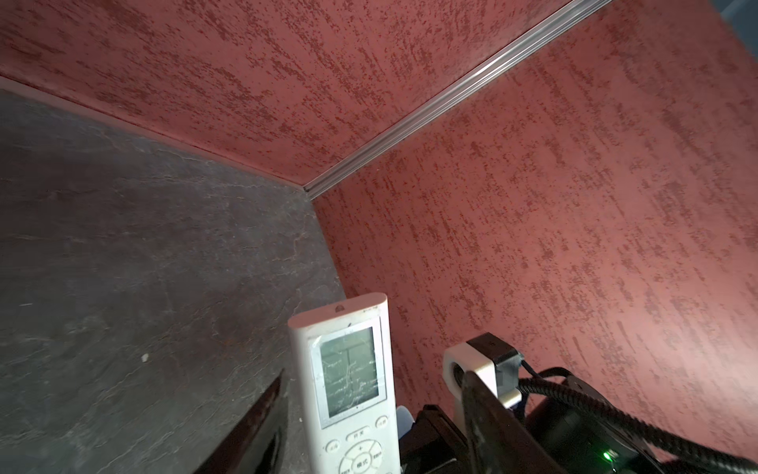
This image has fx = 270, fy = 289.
distance camera the white remote at (338, 334)
Answer in metres. Answer: 0.136
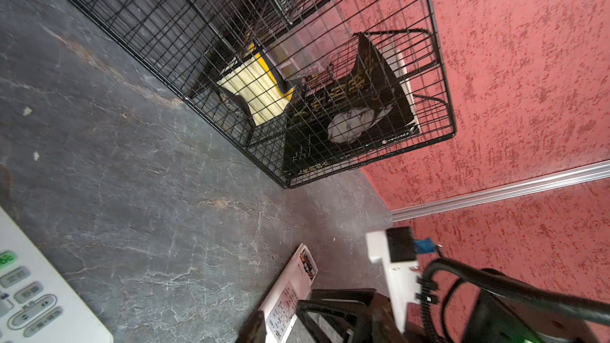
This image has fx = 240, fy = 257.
distance camera the white remote control at (48, 340)
Answer in metres. Answer: 0.135
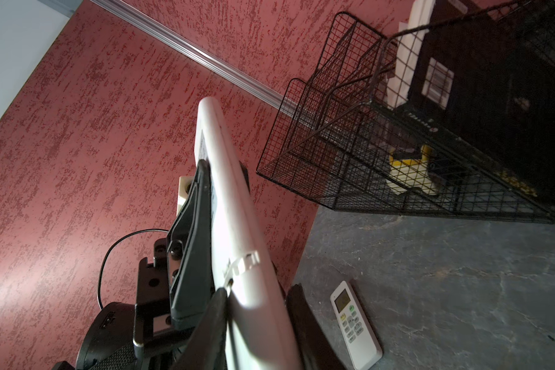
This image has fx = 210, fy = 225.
distance camera the white remote control at (364, 350)
Answer in metres. Answer: 0.329
